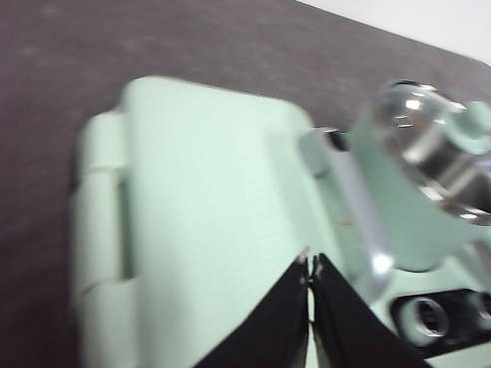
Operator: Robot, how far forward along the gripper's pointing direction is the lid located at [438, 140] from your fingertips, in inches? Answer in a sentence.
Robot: Only counting the approach direction, the lid located at [438, 140] is forward of the fingertip plane by 10.0 inches.
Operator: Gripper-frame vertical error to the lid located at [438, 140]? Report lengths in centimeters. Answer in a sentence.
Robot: For the arm to point straight at the lid located at [438, 140], its up/down shift in the end effector's frame is 4.4 centimeters down.
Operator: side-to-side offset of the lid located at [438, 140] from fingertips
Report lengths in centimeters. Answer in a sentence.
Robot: The lateral shift required before the jaws line up with the lid located at [438, 140] is 10.5 centimeters to the right.
